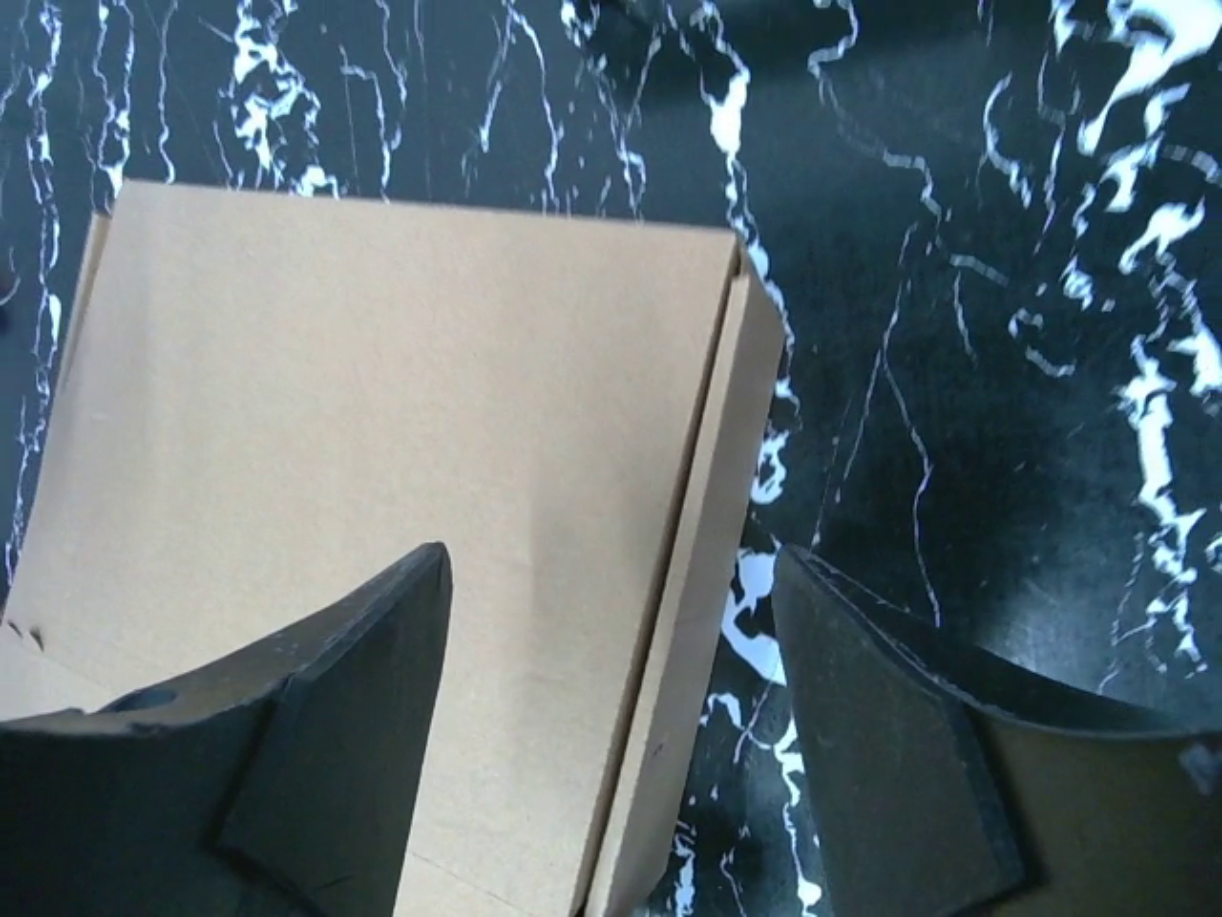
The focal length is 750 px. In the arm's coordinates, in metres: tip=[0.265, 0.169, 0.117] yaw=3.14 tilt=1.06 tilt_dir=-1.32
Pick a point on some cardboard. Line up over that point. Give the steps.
Cardboard: pixel (312, 390)
Spot straight below the gripper: (688, 564)
Offset right in the picture ≈ -0.121 m
Offset up in the picture ≈ 0.057 m
Picture right, in the arm's axes = (cos(yaw), sin(yaw)) = (cos(3.14), sin(3.14)) = (-1.000, 0.002)
Picture up, in the arm's axes = (-sin(yaw), cos(yaw)) = (-0.002, -1.000)
Move = offset right * picture right + offset up * picture up = -0.121 * (-1.000, 0.002) + 0.057 * (-0.002, -1.000) = (0.121, -0.057) m
Goal = tip + move = (0.265, 0.169) + (0.121, -0.057) = (0.386, 0.112) m
Distance to move = sqrt(0.121^2 + (-0.057)^2) = 0.134 m
Lined up to begin with (within 0.02 m)? 0.134 >= 0.02, so no
